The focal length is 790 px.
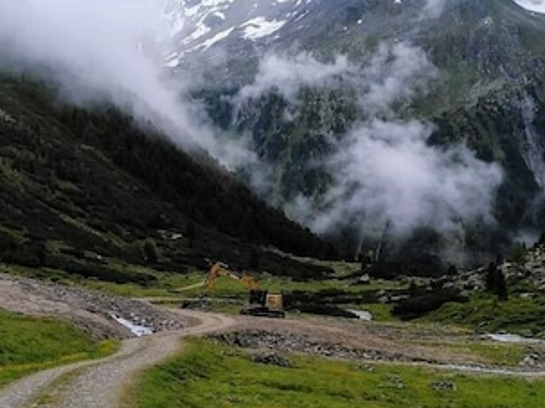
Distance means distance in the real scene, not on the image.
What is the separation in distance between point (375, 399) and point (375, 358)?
28.3m

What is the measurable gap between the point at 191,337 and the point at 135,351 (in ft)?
45.1

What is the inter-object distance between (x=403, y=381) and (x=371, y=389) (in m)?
6.13

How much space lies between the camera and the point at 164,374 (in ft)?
161

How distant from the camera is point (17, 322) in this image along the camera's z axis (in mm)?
66354

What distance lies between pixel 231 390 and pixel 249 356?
2078 centimetres

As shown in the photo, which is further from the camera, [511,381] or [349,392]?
[511,381]

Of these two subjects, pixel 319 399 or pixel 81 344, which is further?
pixel 81 344

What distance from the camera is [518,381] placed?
211 ft

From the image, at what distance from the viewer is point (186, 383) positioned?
49.2m

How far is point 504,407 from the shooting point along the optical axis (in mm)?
52190

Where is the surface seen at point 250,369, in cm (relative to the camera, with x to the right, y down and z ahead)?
(-165, 1258, 6103)

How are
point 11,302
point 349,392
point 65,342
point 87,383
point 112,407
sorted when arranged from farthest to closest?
point 11,302, point 65,342, point 349,392, point 87,383, point 112,407

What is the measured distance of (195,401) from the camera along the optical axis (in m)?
42.4

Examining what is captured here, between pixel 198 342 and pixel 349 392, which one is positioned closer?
pixel 349 392

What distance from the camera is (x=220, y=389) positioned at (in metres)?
49.1

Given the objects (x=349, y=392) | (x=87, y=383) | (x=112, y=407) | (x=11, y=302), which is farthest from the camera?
(x=11, y=302)

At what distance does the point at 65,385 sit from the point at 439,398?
83.4 ft

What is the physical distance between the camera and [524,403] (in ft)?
176

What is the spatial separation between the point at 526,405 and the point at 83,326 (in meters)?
41.0

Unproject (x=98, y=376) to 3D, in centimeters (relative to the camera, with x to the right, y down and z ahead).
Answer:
(-1020, 1008, 4677)

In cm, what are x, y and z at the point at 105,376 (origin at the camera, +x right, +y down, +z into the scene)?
(-976, 1005, 4665)

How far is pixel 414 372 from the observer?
6825 cm
